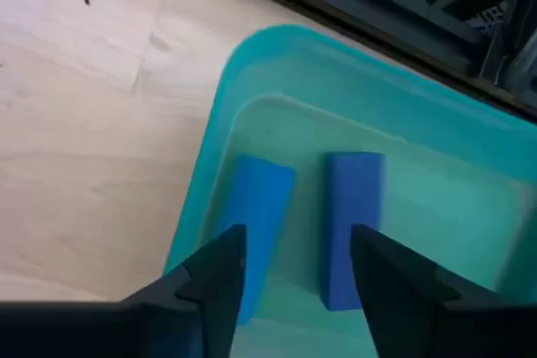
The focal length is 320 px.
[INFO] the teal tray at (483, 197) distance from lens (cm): 18
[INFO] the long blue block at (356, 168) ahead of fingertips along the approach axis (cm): 5
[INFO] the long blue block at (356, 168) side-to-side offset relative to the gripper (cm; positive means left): -3
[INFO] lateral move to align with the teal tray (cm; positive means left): -11
